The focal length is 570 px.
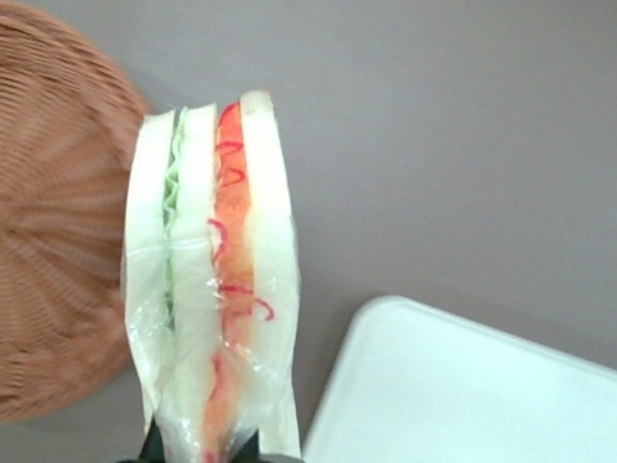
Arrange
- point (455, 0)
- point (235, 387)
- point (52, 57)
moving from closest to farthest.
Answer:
1. point (235, 387)
2. point (52, 57)
3. point (455, 0)

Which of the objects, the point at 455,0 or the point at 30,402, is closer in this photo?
the point at 30,402

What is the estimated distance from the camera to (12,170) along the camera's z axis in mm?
402

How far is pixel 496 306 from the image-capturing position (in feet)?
1.541

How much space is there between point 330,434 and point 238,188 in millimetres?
356

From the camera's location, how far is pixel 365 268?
1.492ft

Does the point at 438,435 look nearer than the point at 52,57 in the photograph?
No

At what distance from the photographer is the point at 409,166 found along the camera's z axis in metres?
0.449

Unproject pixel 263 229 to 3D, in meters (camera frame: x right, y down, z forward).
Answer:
(-0.012, -0.001, 0.152)

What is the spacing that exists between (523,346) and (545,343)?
0.061 ft

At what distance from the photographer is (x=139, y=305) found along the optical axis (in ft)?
0.461

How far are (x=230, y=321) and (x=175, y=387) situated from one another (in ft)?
0.067

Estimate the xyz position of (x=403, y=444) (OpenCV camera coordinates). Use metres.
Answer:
(0.078, 0.176, 0.473)

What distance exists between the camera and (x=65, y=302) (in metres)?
0.417

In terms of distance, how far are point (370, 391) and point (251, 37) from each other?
0.293 meters

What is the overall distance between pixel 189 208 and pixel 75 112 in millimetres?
295

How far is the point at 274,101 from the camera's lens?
0.432 metres

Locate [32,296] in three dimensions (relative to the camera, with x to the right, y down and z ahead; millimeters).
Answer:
(-210, 50, 414)

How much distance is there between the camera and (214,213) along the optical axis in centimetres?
15.4

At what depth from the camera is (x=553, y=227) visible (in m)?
0.467

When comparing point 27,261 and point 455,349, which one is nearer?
point 27,261

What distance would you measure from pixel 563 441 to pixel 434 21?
0.356 metres

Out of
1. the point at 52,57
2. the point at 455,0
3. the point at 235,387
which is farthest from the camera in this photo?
the point at 455,0
